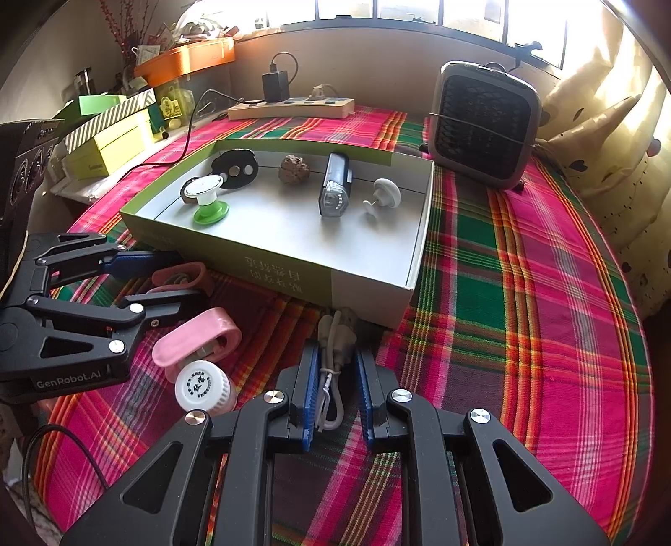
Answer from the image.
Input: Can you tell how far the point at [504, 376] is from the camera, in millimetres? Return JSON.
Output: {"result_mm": 116}
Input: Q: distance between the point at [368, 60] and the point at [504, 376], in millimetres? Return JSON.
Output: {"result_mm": 612}
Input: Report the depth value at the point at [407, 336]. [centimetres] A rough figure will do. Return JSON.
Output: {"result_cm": 14}
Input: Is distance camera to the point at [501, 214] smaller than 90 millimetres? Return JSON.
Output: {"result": false}
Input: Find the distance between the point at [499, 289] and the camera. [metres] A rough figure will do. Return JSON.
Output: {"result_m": 0.15}
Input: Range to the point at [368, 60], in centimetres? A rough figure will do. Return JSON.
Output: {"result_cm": 41}
